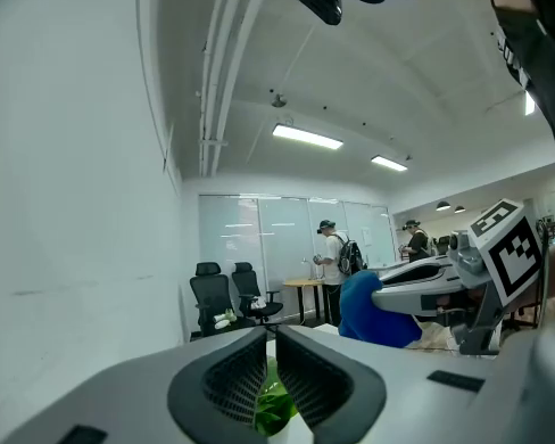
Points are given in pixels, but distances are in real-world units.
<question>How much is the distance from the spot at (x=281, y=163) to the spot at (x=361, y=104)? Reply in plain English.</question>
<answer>Estimated: 2.00 m.</answer>
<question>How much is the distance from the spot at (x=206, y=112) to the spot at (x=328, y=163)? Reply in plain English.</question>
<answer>Estimated: 3.21 m.</answer>
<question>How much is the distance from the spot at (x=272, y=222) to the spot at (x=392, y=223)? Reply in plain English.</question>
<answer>Estimated: 3.97 m.</answer>
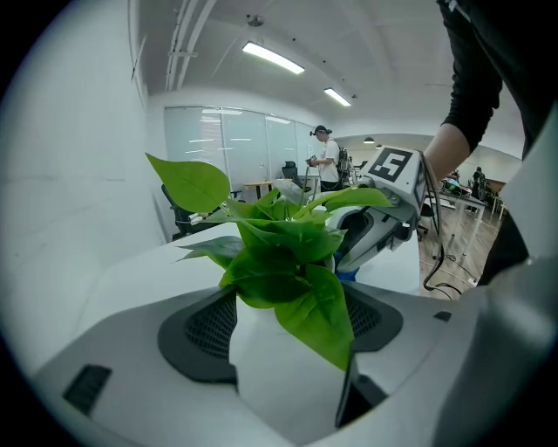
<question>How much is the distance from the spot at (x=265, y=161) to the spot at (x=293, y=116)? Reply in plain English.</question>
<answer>Estimated: 1.74 m.</answer>
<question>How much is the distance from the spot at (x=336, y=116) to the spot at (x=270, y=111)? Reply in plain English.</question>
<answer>Estimated: 3.05 m.</answer>
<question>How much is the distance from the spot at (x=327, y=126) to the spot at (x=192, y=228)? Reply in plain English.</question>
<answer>Estimated: 5.56 m.</answer>
